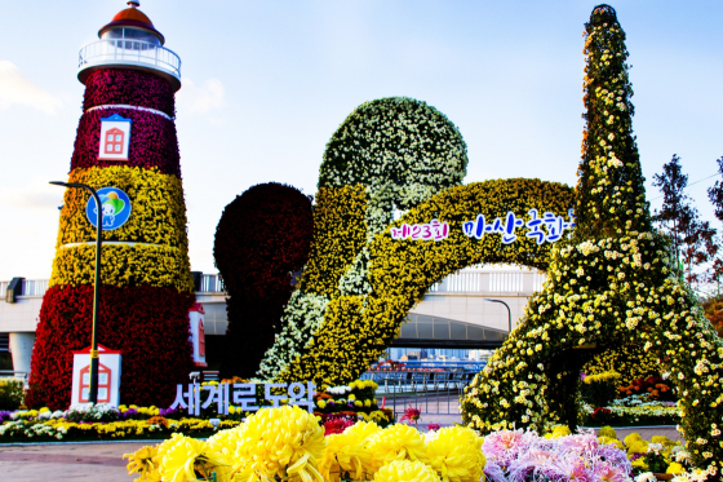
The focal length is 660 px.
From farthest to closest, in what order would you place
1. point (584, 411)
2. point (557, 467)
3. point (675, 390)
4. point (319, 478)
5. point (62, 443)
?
point (62, 443)
point (584, 411)
point (675, 390)
point (557, 467)
point (319, 478)

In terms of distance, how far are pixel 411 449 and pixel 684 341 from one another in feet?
17.2

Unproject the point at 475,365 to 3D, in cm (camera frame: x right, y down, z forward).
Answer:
(1037, 1125, 5923)

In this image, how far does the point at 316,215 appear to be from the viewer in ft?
57.3

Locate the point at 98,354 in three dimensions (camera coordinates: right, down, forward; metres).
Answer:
(-6.09, 2.64, 15.33)

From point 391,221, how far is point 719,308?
12.0 m

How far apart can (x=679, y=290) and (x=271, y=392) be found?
1044 cm

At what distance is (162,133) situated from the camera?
17.3 metres

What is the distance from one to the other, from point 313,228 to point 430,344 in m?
16.4

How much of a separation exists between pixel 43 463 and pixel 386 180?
33.5 ft

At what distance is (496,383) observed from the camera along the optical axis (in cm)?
733

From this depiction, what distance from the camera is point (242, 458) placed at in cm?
215

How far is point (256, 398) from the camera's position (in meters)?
15.5

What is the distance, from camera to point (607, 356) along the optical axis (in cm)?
1710

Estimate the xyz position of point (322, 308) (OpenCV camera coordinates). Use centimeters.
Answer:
(-100, 171, 1671)

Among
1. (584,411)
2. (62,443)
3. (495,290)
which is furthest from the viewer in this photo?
(495,290)

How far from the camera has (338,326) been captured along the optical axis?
16354 mm

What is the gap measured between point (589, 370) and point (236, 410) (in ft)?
30.2

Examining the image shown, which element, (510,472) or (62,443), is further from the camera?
(62,443)

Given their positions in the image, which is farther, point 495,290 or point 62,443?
point 495,290

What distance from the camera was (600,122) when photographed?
7.64 m

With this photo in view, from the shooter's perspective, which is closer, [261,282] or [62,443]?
[62,443]

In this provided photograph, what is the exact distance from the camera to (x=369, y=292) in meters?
16.5
